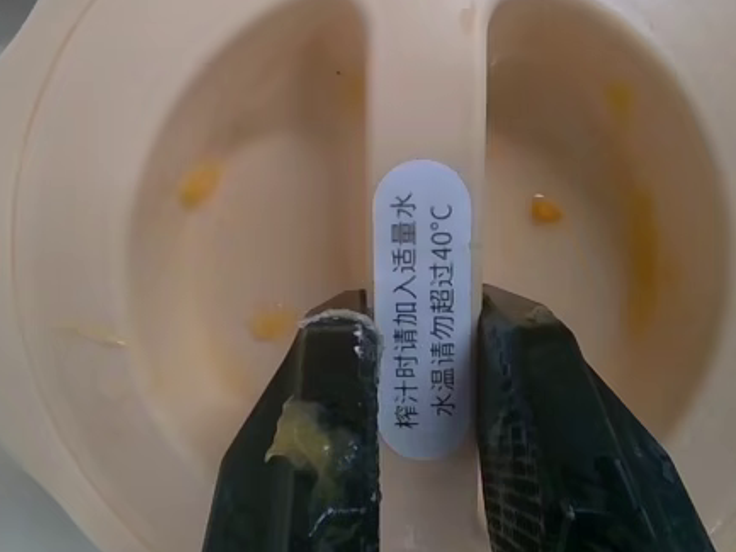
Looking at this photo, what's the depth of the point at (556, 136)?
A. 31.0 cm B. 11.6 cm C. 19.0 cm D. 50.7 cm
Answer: B
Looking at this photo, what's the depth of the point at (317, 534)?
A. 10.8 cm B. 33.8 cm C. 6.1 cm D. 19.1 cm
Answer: C
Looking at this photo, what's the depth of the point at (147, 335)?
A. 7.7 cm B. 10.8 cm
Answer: B
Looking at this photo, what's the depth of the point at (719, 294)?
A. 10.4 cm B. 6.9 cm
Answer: A
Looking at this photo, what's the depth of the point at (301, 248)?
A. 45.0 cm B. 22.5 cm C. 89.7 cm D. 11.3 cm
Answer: D
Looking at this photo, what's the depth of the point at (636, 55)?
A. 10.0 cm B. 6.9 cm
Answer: A
